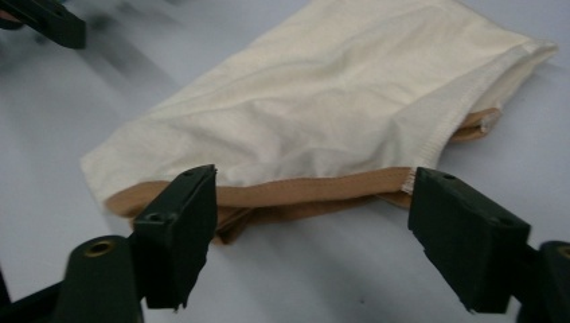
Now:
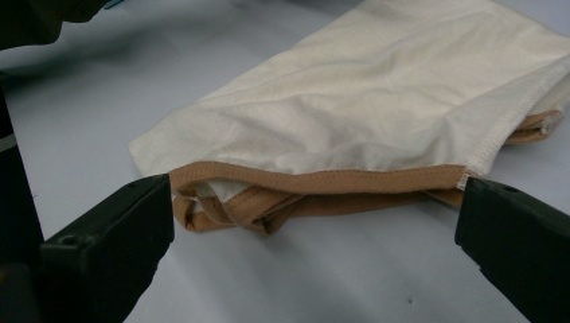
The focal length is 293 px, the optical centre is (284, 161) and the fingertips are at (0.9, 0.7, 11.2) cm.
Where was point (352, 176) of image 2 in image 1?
[301, 185]
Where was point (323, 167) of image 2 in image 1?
[272, 177]
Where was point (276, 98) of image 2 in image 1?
[228, 105]
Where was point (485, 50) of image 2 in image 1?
[435, 45]
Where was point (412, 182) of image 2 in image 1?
[359, 187]
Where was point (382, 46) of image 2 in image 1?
[335, 44]
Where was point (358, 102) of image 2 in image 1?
[311, 105]
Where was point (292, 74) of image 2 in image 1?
[245, 78]
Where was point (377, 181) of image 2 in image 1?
[325, 188]
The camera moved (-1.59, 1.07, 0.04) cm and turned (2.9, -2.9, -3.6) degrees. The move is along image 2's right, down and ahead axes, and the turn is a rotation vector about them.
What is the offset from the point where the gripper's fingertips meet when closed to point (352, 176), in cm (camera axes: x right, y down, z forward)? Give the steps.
Match in image 1: (301, 185)
Lens distortion: small
With the camera's turn undone = (301, 185) rotated by (-2.9, 2.9, 3.6) degrees = (314, 202)
Parallax in x = 314 - 352 = -38 px
Pixels from centre = 314 - 284 = 30 px
Depth = (focal length · move right - pixels from centre · move ahead) / parallax = (293 · (-1.59) - 30 · 0.04) / (-38) = (-465.87 - 1.2) / (-38) = -467.07 / (-38) = 12.3 cm
Right of the camera = (x - centre x) · depth / focal length = (352 - 284) · 12.3 / 293 = 2.9 cm
Down from the camera = (y - centre y) · depth / focal length = (176 - 161) · 12.3 / 293 = 0.6 cm
From the fingertips = (right, down, depth) - fingertips = (2.9, 0.6, 12.3) - (0.9, 0.7, 11.2) = (2.0, -0.1, 1.1) cm
Between the fingers? maybe
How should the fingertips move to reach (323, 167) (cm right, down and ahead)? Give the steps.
Match in image 1: (272, 177)
Lens distortion: small
With the camera's turn undone = (272, 177) rotated by (-2.9, 2.9, 3.6) degrees = (285, 192)
Parallax in x = 285 - 323 = -38 px
Pixels from centre = 285 - 284 = 1 px
Depth = (focal length · move right - pixels from centre · move ahead) / parallax = (293 · (-1.59) - 1 · 0.04) / (-38) = (-465.87 - 0.04) / (-38) = -465.91 / (-38) = 12.3 cm
Right of the camera = (x - centre x) · depth / focal length = (323 - 284) · 12.3 / 293 = 1.6 cm
Down from the camera = (y - centre y) · depth / focal length = (167 - 161) · 12.3 / 293 = 0.3 cm
From the fingertips = (right, down, depth) - fingertips = (1.6, 0.3, 12.3) - (0.9, 0.7, 11.2) = (0.7, -0.4, 1.1) cm
Between the fingers? maybe
